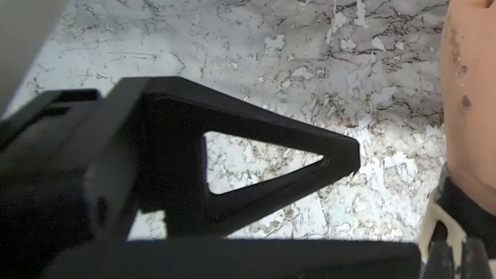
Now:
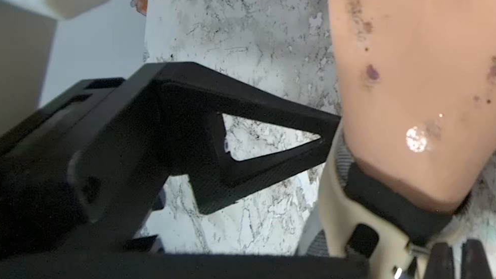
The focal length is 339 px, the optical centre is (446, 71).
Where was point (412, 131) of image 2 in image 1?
moved
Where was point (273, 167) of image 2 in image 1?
[267, 195]
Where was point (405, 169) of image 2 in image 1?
moved
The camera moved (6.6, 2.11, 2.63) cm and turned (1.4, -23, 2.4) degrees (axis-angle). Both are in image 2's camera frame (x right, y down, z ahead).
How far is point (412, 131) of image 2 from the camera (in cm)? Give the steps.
In image 1: it moved, so can't triangulate
Depth by eye: about 10.0 cm
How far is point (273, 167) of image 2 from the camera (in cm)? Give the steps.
In image 1: (267, 195)
Lens distortion: small, but non-square pixels can throw off triangulation
Depth by eye: about 15.1 cm
